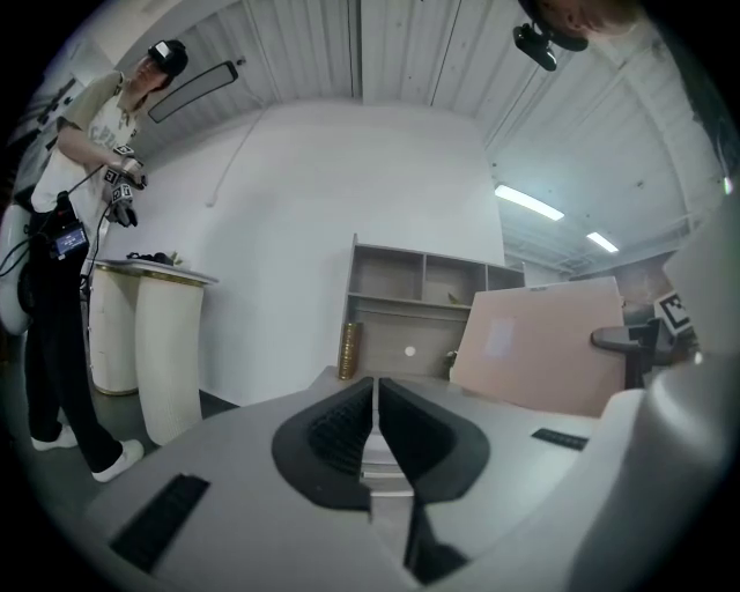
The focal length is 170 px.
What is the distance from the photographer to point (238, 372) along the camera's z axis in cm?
75.2

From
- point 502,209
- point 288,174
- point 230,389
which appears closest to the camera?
point 230,389

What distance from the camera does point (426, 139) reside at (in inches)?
39.40

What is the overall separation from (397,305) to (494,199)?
1004mm

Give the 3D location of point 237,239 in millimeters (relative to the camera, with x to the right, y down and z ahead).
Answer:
(-784, -325, 848)

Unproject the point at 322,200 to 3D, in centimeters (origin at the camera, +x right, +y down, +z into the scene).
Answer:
(-28.2, -53.6, 89.4)

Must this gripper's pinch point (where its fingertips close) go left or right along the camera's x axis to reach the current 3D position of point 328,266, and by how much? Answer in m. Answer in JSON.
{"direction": "left", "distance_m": 0.222}

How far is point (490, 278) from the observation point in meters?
0.85

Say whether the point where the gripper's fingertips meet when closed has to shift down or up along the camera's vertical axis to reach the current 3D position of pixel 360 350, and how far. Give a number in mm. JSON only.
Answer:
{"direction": "down", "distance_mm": 206}

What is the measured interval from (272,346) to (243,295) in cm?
31.8

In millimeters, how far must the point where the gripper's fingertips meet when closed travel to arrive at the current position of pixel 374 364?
728

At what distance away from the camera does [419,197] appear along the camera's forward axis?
92.0 cm

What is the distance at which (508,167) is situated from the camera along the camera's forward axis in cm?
152.8

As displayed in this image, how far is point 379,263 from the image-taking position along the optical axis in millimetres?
850

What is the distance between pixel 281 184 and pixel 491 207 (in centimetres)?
134.7

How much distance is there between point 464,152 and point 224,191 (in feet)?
5.75

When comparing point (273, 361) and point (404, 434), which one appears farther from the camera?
point (273, 361)

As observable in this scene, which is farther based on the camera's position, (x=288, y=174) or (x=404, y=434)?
(x=288, y=174)

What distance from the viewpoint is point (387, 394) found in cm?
9.4

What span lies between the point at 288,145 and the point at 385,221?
96.0cm

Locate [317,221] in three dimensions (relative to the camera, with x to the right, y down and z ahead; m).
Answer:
(-0.294, -0.400, 0.877)

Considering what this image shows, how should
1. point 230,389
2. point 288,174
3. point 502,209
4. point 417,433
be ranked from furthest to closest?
point 502,209
point 288,174
point 230,389
point 417,433

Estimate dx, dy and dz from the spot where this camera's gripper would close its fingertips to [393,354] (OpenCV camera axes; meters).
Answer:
(0.094, 0.225, 0.684)

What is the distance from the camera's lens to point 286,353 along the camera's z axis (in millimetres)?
781

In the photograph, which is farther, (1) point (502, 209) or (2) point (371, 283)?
(1) point (502, 209)

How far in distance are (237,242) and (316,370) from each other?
2.780 feet

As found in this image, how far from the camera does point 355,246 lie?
727mm
